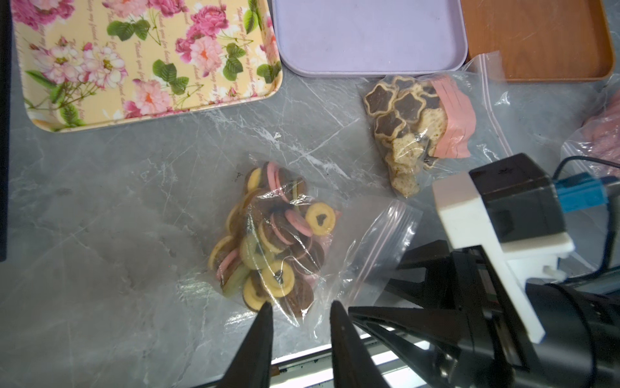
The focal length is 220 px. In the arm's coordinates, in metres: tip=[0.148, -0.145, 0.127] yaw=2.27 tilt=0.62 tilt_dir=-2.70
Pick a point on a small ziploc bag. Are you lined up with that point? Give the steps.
Small ziploc bag: pixel (274, 262)
Going straight down, the gripper lands at: (285, 271)
Offset right in the image ≈ -0.009 m
Offset up in the image ≈ 0.008 m
Image right, in the arm's axes = (cos(yaw), sin(yaw)) = (cos(2.27), sin(2.27)) = (-0.644, 0.765)
Image up, in the arm's axes = (-sin(yaw), cos(yaw)) = (-0.765, -0.644)
Move = offset right × image right + offset up × image up = -0.009 × (-0.644, 0.765) + 0.008 × (-0.765, -0.644) = (0.000, -0.012) m
Goal = tip + move = (0.148, -0.145) + (0.000, -0.012) = (0.148, -0.157) m
Distance to move = √(0.000² + (-0.012)²) = 0.012 m
Lined up (within 0.02 m)? 0.012 < 0.02, so yes
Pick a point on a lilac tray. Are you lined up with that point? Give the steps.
Lilac tray: pixel (339, 38)
Going straight down, the gripper lands at: (285, 271)
Offset right in the image ≈ 0.059 m
Offset up in the image ≈ 0.224 m
Image right, in the arm's axes = (cos(yaw), sin(yaw)) = (cos(2.27), sin(2.27)) = (-0.644, 0.765)
Image up, in the arm's axes = (-sin(yaw), cos(yaw)) = (-0.765, -0.644)
Move = offset right × image right + offset up × image up = 0.059 × (-0.644, 0.765) + 0.224 × (-0.765, -0.644) = (-0.209, -0.099) m
Goal = tip + move = (0.148, -0.145) + (-0.209, -0.099) = (-0.061, -0.244) m
Distance to move = √((-0.209)² + (-0.099)²) = 0.231 m
Lined up (within 0.02 m)? 0.231 ≥ 0.02, so no
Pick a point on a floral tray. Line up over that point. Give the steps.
Floral tray: pixel (119, 61)
Going straight down, the gripper lands at: (285, 271)
Offset right in the image ≈ -0.151 m
Offset up in the image ≈ 0.174 m
Image right, in the arm's axes = (cos(yaw), sin(yaw)) = (cos(2.27), sin(2.27)) = (-0.644, 0.765)
Image up, in the arm's axes = (-sin(yaw), cos(yaw)) = (-0.765, -0.644)
Move = offset right × image right + offset up × image up = -0.151 × (-0.644, 0.765) + 0.174 × (-0.765, -0.644) = (-0.036, -0.228) m
Goal = tip + move = (0.148, -0.145) + (-0.036, -0.228) = (0.112, -0.373) m
Distance to move = √((-0.036)² + (-0.228)²) = 0.231 m
Lined up before the move (within 0.02 m)? 0.231 ≥ 0.02, so no
